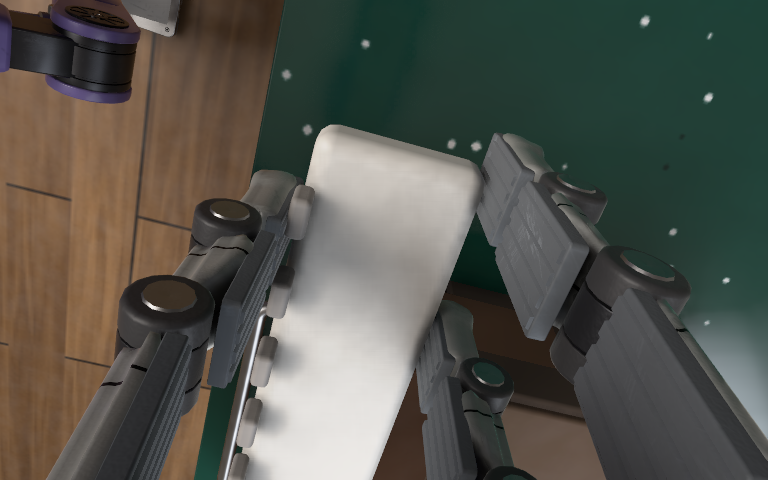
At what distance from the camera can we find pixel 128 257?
1.309 metres

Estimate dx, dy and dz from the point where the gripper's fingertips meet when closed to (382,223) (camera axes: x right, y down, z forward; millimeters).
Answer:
(3, -10, 0)

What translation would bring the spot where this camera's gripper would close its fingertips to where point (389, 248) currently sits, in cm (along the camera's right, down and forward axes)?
(0.4, -0.4, 0.3)

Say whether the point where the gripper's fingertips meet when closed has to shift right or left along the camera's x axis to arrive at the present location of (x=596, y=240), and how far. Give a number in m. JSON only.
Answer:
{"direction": "right", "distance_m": 0.040}

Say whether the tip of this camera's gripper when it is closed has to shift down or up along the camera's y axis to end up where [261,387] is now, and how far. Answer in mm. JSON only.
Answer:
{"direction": "down", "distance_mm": 39}

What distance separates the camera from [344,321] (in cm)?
16.0

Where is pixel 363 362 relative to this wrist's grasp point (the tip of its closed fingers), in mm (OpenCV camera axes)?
(-3, 30, 20)

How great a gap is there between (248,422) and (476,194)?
92 millimetres

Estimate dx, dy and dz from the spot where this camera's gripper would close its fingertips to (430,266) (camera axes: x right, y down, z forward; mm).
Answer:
(15, 1, 6)

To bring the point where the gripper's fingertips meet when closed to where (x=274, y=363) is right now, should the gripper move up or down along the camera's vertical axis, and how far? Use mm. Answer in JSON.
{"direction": "down", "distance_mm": 30}

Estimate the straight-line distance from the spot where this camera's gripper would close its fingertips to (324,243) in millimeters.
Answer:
14

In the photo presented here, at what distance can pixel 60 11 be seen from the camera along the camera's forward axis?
0.634 meters

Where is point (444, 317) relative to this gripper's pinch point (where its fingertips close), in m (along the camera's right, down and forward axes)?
(0.021, 0.016, 0.018)

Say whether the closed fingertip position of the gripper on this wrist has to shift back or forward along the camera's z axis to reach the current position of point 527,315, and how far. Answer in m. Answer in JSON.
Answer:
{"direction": "back", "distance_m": 0.045}

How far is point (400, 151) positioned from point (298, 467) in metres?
0.110

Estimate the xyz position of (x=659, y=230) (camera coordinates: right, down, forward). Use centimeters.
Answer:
(21.4, -0.7, 44.2)

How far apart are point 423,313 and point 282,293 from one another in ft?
0.131

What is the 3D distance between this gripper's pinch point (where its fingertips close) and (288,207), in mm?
26

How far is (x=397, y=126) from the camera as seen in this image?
1.336ft

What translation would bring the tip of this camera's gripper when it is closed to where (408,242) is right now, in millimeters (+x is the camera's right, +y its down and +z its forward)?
(9, -5, 2)
